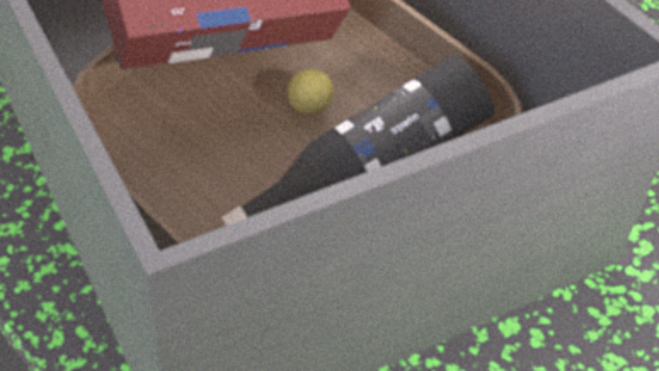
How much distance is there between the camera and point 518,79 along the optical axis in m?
0.838

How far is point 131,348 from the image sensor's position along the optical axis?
0.683 metres

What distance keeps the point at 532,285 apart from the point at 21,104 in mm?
460

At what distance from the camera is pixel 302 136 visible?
0.835 m

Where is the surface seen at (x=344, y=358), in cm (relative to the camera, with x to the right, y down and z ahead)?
(1.0, 12.4, 70.9)

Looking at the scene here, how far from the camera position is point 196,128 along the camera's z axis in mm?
829

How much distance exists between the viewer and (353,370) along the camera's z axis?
729mm

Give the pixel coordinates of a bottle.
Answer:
(383,133)

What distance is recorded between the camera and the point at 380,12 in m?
0.876

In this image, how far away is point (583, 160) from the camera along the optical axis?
68.2cm

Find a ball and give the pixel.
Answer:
(310, 91)

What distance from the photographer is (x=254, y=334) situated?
62.4cm

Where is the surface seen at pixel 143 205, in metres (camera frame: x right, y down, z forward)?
(-0.144, 0.016, 0.735)
